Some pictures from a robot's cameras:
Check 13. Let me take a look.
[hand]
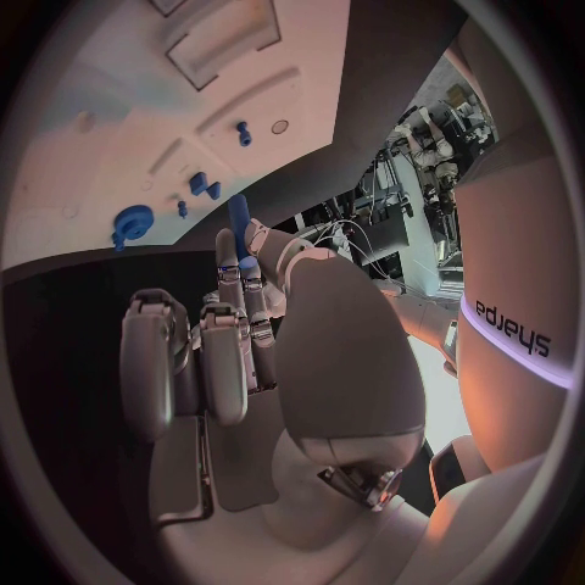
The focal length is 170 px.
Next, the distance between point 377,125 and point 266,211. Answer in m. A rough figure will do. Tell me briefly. Just about 0.36 m.
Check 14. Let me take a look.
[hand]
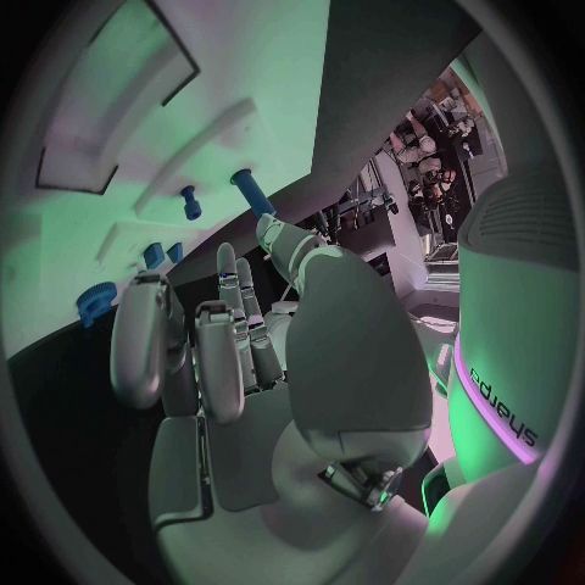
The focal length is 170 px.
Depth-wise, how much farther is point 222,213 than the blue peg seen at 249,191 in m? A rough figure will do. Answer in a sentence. I'd say 0.07 m.
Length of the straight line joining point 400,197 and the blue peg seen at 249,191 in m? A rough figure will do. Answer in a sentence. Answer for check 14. The distance is about 3.57 m.
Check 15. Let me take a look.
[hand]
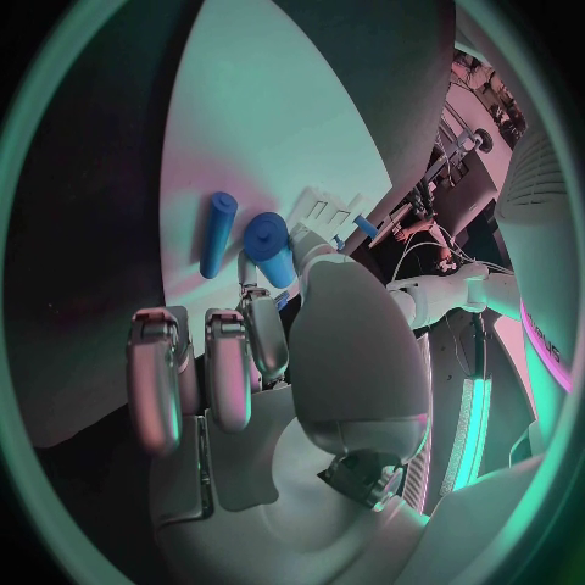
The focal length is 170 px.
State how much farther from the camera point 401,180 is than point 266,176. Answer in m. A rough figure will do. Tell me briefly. 0.23 m more distance.
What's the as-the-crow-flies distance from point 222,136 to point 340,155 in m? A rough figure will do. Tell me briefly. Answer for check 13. 0.28 m
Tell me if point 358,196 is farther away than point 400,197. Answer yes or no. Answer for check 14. no
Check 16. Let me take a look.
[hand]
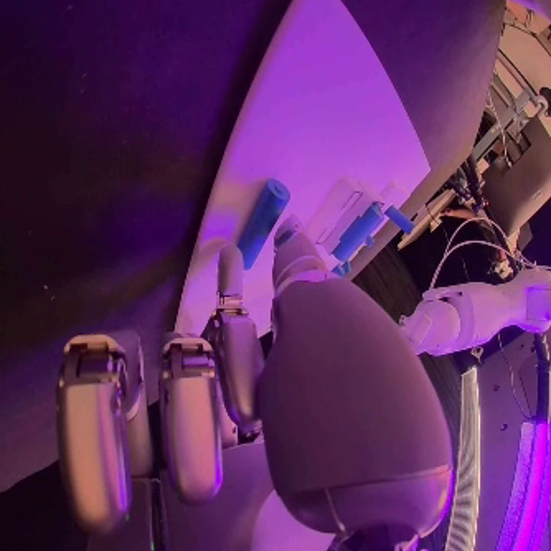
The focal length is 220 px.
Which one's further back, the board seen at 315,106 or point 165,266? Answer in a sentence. It would be point 165,266.
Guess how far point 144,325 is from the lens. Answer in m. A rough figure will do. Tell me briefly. 0.15 m.
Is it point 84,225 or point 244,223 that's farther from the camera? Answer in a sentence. The more distant is point 244,223.
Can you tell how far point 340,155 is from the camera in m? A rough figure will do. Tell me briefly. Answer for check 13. Close to 0.31 m.
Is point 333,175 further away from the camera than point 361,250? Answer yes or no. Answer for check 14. no
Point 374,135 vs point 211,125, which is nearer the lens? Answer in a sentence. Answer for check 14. Point 211,125 is the nearer one.
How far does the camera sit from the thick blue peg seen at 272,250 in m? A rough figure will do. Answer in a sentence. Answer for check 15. I'd say 0.12 m.
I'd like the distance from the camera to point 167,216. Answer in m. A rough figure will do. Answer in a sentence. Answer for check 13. Its depth is about 0.23 m.
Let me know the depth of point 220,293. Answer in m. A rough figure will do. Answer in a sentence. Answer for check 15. It's 0.17 m away.
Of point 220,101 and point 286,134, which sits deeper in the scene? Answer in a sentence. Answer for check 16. Point 286,134 is the farther one.
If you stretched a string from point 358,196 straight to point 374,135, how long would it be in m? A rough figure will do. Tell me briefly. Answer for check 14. About 1.30 m, straight-line.
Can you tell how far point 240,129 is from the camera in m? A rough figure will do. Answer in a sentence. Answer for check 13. It's about 0.14 m away.
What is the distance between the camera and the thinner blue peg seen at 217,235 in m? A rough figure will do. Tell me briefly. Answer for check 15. 0.08 m.
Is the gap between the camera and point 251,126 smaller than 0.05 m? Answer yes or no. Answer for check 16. no
